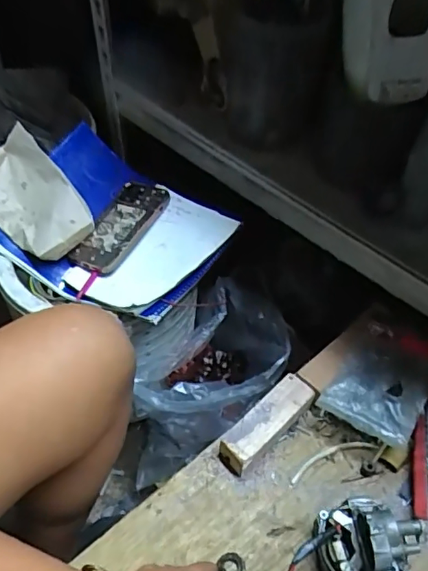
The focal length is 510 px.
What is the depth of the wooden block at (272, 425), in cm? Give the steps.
Edges: (224, 464), (306, 383)
Actual size across the line of sight ≈ 13.2 cm
Size in the image = √((306 - 224)² + (464 - 383)²) = 115 px
Depth = focal length × actual size / size in the image = 510 × 13.2 / 115 = 58.5 cm
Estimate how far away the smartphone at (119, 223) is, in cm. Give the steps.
Edges: (155, 185), (86, 270)
Actual size across the line of sight ≈ 15.9 cm
Size in the image = √((155 - 86)² + (270 - 185)²) = 109 px
Depth = focal length × actual size / size in the image = 510 × 15.9 / 109 = 74.4 cm
